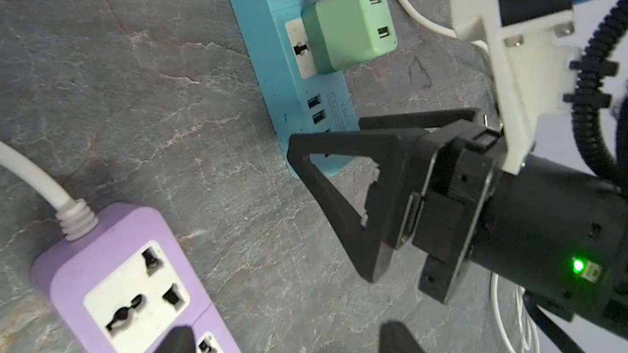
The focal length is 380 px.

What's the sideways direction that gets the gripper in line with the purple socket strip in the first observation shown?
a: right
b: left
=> b: left
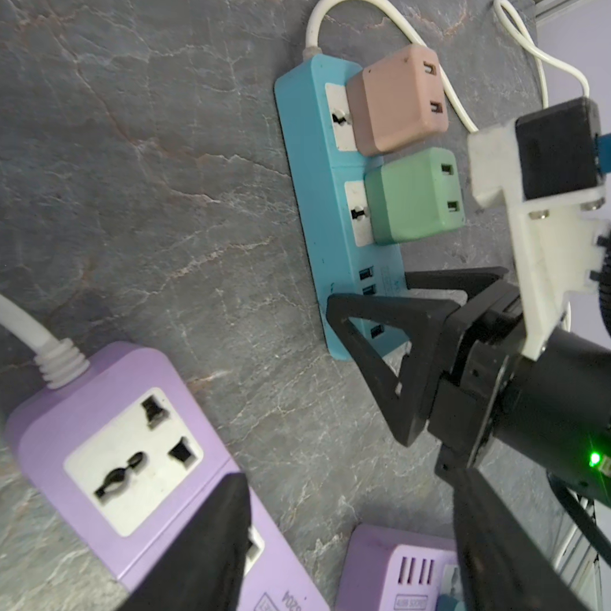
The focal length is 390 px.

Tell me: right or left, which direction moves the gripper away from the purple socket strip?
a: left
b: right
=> b: right
